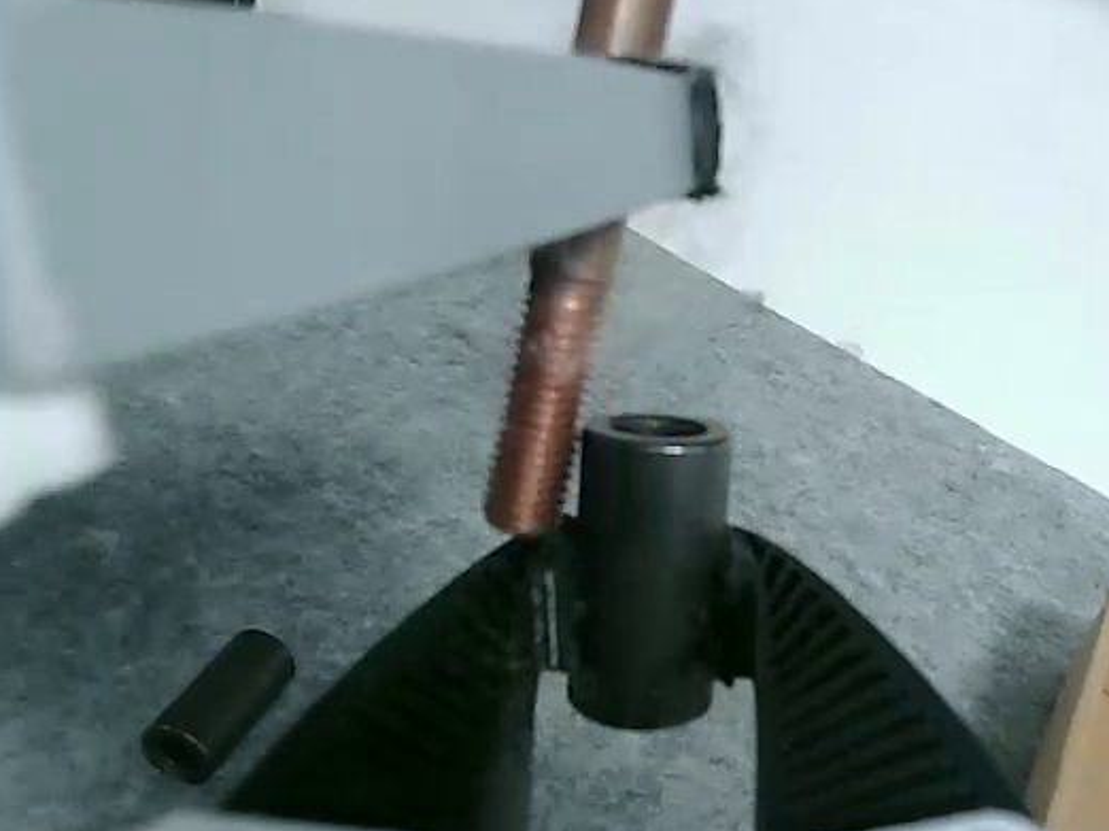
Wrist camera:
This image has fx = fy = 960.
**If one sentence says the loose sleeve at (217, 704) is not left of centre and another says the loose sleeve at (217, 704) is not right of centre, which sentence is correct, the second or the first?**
The second

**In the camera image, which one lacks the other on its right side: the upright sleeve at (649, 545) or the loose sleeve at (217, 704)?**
The upright sleeve

